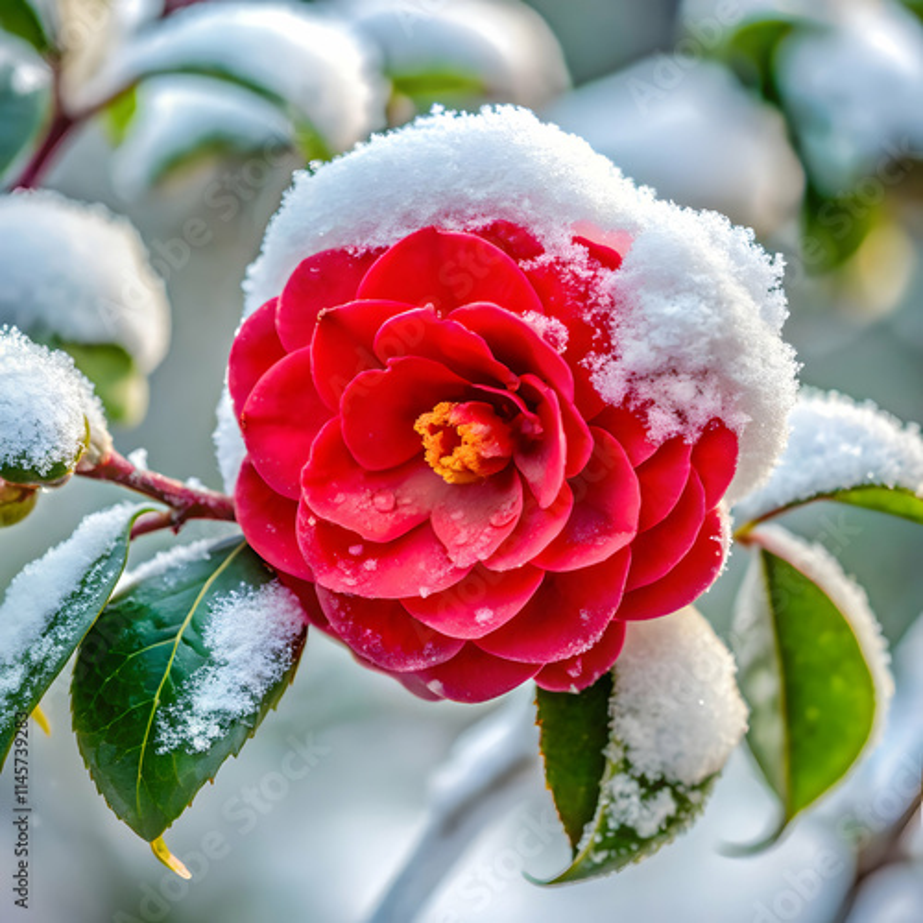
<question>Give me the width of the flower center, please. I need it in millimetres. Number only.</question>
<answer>14</answer>
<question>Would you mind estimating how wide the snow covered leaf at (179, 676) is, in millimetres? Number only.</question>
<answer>27</answer>
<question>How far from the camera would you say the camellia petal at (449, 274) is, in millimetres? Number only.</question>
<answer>199</answer>
